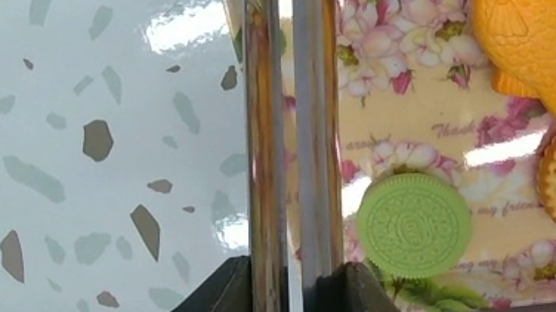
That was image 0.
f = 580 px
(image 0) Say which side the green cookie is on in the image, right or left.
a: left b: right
b

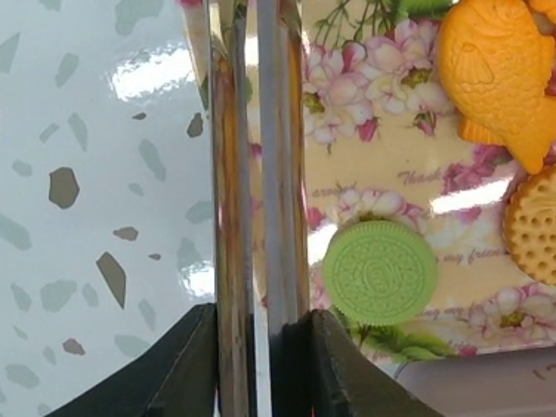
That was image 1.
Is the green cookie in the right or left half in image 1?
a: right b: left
a

